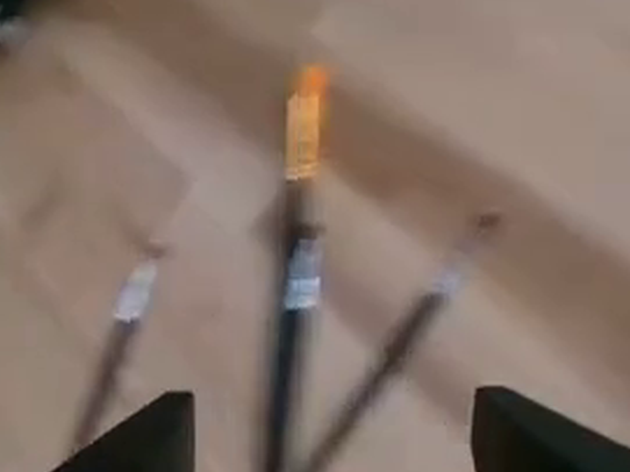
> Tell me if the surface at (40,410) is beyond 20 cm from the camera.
Yes
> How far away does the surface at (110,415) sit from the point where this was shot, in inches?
13.3 in
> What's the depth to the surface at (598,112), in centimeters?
29.6 cm
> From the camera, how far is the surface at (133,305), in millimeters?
350 mm
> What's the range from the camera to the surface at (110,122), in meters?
0.386 m
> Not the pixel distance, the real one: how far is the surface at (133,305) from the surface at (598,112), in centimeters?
21.4 cm
